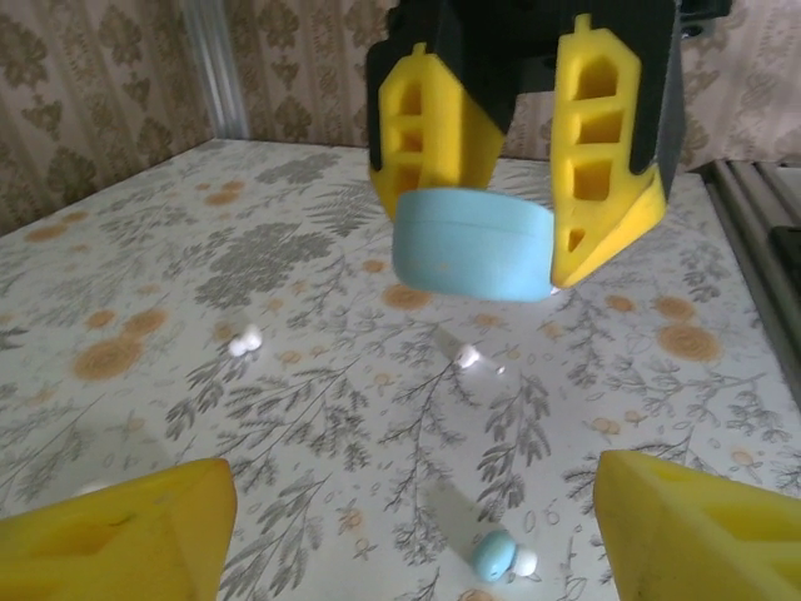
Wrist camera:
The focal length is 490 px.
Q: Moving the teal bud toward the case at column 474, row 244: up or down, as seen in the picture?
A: Up
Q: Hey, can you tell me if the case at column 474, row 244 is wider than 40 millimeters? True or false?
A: False
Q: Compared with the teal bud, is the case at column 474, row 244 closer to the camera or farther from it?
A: Closer
